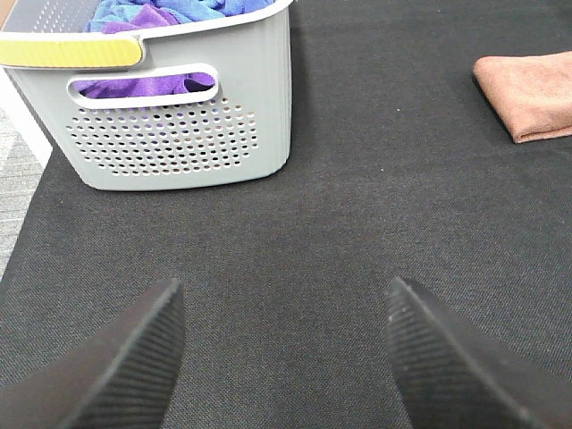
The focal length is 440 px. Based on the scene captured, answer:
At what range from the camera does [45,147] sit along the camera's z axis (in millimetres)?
529

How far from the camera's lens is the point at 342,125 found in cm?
53.3

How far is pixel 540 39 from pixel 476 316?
458 mm

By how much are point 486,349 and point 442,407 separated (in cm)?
1.5

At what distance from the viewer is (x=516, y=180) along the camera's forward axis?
46.6 cm

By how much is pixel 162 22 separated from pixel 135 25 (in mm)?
30

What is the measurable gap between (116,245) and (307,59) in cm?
36.6

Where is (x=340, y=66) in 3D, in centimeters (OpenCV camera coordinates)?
(7.7, -17.8, 61.2)

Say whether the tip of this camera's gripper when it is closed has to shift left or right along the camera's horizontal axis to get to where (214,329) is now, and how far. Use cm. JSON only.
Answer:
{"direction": "left", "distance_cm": 5.9}

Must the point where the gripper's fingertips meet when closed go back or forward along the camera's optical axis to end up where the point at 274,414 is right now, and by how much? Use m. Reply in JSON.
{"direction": "forward", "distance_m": 0.208}

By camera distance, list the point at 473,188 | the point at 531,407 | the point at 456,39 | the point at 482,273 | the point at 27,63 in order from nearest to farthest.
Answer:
the point at 531,407, the point at 27,63, the point at 482,273, the point at 473,188, the point at 456,39

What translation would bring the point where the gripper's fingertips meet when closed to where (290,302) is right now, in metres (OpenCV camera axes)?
(0.005, 0.063, 0.266)

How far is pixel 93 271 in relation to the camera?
416 mm

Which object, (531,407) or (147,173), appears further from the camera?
(147,173)

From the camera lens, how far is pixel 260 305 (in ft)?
1.27

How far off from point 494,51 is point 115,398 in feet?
2.20

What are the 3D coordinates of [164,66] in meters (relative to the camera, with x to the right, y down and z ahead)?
(-0.094, -0.101, 0.348)

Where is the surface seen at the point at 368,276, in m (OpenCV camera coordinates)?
(0.076, 0.074, 0.400)

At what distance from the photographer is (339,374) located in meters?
0.34

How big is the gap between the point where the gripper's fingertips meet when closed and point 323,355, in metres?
0.26

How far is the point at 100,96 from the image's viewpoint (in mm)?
427

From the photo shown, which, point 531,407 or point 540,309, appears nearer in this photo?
point 531,407

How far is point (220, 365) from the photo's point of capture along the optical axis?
35.4cm

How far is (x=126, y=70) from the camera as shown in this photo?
1.147 feet

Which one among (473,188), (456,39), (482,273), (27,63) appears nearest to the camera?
(27,63)

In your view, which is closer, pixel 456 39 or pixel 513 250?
pixel 513 250

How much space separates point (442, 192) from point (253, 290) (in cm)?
22.1
